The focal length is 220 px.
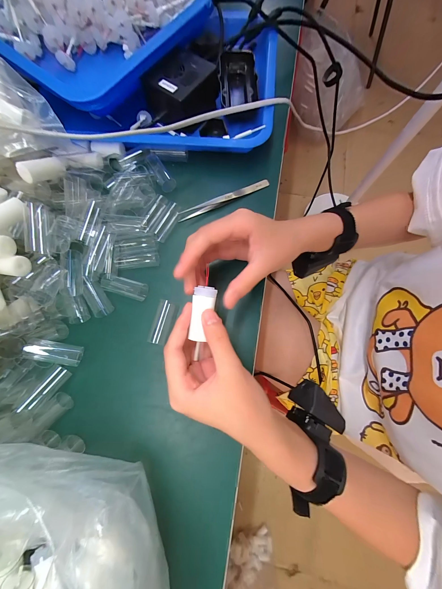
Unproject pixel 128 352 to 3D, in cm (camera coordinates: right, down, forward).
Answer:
(-10.3, 6.5, 25.0)

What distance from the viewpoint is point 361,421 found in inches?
13.86

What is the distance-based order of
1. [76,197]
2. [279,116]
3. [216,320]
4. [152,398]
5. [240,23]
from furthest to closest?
1. [240,23]
2. [279,116]
3. [76,197]
4. [152,398]
5. [216,320]

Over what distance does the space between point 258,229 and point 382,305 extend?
24.2cm

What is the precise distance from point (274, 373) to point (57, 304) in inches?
13.67

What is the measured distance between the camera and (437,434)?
0.751ft

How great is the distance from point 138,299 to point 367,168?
68.02 inches

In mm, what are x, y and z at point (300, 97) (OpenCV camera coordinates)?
(376, -932, 1064)

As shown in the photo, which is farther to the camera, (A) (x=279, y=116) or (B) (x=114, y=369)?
(A) (x=279, y=116)

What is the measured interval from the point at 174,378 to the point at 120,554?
11.6 centimetres

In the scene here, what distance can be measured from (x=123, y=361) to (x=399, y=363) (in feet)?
1.09

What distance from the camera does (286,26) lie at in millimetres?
335

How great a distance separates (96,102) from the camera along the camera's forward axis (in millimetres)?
262

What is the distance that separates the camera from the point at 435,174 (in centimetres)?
26.2

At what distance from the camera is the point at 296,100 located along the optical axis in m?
1.07

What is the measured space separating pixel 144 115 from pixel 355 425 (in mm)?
553

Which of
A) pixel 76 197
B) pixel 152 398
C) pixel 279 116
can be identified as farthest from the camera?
pixel 279 116

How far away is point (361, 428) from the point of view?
347 mm

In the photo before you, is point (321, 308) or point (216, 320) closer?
point (216, 320)

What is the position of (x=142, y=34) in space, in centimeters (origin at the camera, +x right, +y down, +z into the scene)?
(-10.2, -33.7, 29.1)

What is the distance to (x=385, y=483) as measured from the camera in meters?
0.23

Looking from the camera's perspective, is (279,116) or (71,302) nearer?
(71,302)

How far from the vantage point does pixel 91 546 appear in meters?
0.14
